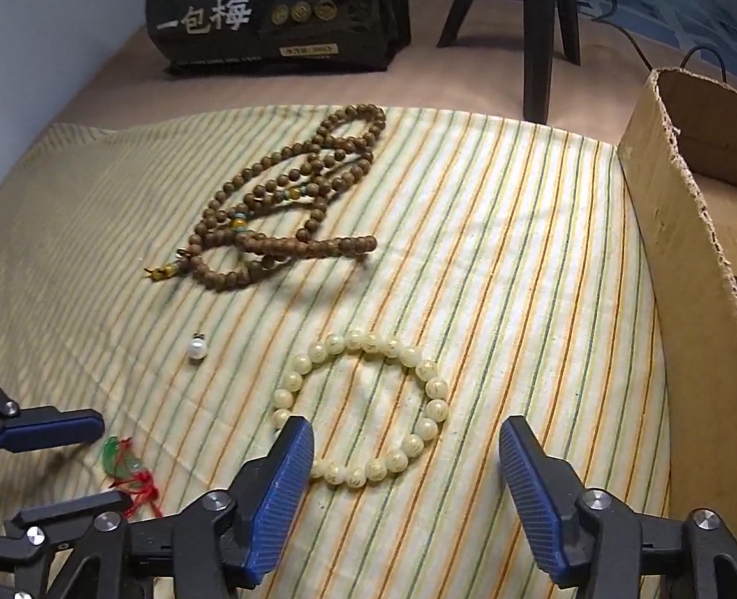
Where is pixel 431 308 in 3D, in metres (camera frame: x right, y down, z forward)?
(0.024, 0.004, 0.152)

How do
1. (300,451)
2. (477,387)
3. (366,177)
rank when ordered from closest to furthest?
1. (300,451)
2. (477,387)
3. (366,177)

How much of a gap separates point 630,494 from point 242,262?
0.190 metres

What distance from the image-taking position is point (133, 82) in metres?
0.326

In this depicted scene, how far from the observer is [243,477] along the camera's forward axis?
0.086 meters

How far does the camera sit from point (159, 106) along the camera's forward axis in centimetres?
28.0

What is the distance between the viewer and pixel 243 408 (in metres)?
0.144

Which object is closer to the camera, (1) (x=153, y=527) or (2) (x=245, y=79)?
(1) (x=153, y=527)

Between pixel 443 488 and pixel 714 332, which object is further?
pixel 443 488

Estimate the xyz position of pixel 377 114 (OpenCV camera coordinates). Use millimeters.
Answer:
(3, -105, 205)

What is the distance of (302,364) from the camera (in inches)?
5.74

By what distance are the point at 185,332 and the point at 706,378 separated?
0.666ft

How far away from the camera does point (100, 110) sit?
1.026 ft

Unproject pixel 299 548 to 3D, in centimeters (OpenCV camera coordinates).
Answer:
(-2.6, 8.6, 11.6)

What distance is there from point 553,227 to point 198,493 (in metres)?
0.189

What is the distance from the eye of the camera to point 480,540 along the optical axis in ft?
0.357

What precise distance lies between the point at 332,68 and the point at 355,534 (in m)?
0.293

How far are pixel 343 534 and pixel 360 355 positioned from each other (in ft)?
0.217

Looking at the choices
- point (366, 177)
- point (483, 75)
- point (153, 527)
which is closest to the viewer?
point (153, 527)

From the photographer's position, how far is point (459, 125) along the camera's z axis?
0.202 m

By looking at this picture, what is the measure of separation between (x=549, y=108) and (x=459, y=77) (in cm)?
6.6

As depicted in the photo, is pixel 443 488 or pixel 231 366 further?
pixel 231 366

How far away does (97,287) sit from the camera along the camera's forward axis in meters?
0.189
